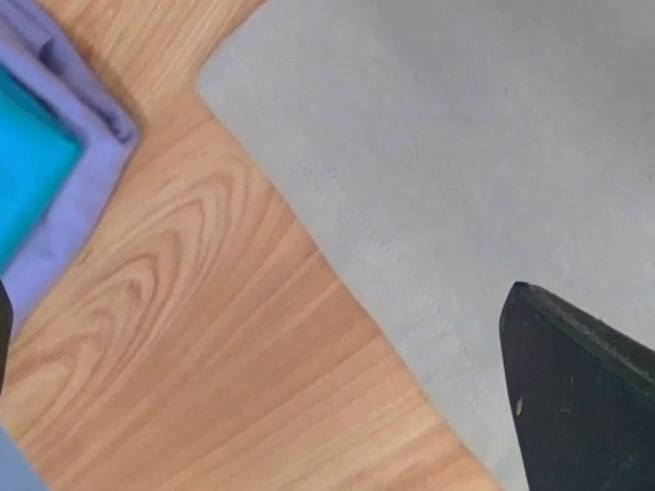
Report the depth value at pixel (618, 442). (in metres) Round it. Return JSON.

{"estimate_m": 0.11}

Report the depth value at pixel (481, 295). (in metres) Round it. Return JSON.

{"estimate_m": 0.28}

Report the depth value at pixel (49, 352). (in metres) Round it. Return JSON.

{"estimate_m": 0.39}

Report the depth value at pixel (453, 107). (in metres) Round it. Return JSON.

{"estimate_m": 0.26}

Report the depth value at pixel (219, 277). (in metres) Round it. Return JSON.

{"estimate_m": 0.33}

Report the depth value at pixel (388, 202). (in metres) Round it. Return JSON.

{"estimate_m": 0.28}

